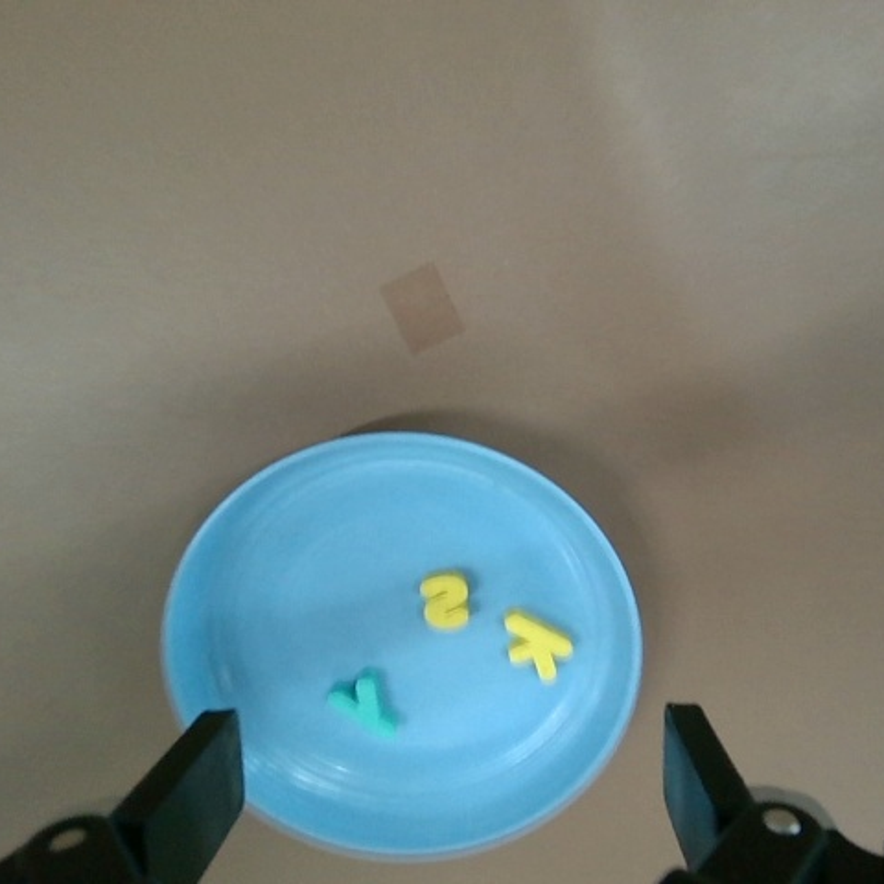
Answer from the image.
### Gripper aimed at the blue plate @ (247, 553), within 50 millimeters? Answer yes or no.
No

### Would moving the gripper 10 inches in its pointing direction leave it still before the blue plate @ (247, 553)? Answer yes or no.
No

